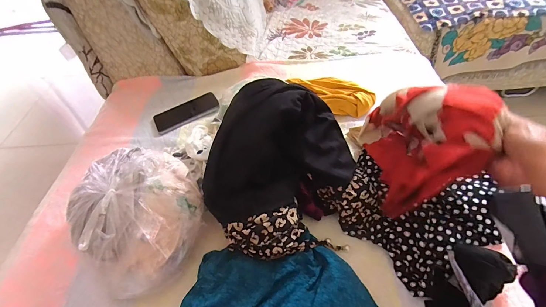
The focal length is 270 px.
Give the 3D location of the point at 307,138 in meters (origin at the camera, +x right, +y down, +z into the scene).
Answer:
(0.056, -0.025, 0.437)

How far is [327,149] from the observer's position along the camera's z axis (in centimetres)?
44.5

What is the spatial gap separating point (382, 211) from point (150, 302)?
1.229 ft

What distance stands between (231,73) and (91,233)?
0.554 m

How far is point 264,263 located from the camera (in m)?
0.406

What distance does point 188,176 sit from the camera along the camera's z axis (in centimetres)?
45.8

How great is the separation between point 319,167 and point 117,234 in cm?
31.9

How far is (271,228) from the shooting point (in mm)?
393

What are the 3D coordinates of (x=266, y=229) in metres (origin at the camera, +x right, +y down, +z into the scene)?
(-0.009, 0.111, 0.392)

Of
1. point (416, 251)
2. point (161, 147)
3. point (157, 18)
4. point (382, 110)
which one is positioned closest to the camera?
point (416, 251)

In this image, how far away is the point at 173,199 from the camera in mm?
416

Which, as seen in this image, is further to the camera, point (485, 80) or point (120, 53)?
point (485, 80)

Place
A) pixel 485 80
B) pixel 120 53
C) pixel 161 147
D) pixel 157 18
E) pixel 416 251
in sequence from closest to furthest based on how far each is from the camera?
pixel 416 251 < pixel 161 147 < pixel 157 18 < pixel 120 53 < pixel 485 80

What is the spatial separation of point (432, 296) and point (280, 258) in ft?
0.723

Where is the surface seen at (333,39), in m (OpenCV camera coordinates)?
(0.195, -0.370, 0.879)

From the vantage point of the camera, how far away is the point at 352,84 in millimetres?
678

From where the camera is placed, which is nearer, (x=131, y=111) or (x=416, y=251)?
(x=416, y=251)

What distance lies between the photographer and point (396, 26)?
95.6 cm

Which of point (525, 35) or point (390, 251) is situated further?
point (525, 35)

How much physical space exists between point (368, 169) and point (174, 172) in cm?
34.9

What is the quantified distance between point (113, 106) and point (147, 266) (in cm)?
51.1

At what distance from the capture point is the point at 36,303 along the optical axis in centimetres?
44.3

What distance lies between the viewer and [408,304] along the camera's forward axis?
38.4cm
